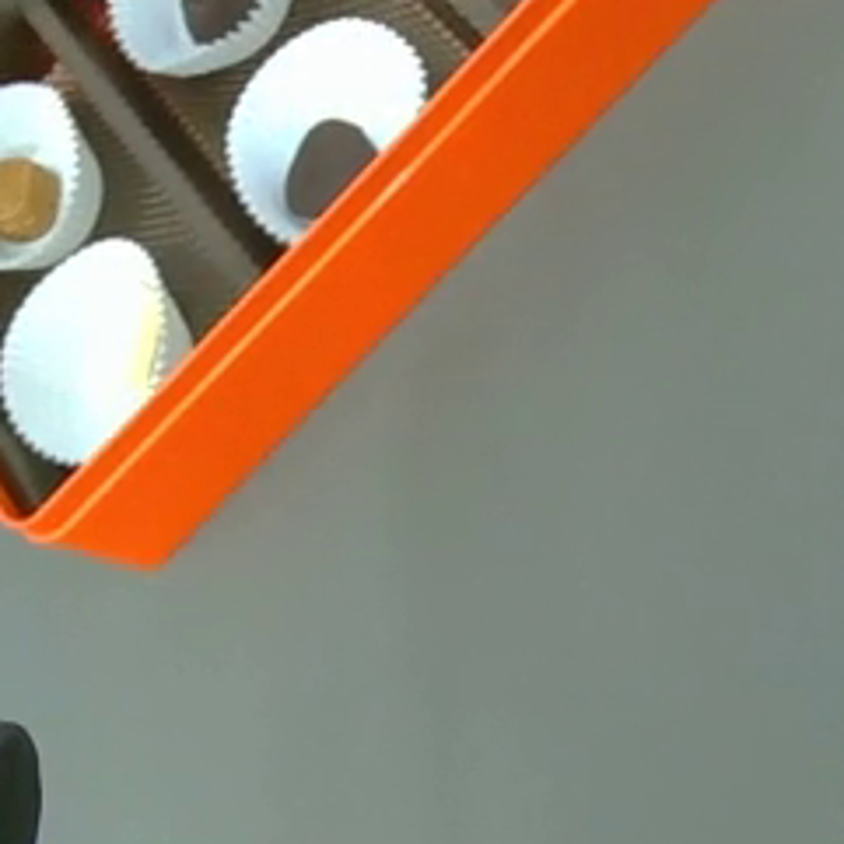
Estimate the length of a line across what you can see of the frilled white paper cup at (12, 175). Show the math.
Real size ≈ 6.7 cm
Opposite edges: (12, 85), (12, 271)
Apparent size = 271 - 85 = 186 px
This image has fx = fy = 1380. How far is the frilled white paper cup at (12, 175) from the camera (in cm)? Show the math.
Distance = focal length * real size / apparent size = 1380 * 6.7 / 186 = 49.7 cm
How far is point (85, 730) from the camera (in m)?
0.47
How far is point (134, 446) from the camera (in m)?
0.41
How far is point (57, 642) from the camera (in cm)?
48.0
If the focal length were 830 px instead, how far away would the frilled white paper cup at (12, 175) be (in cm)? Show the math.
Distance = focal length * real size / apparent size = 830 * 6.7 / 186 = 29.9 cm
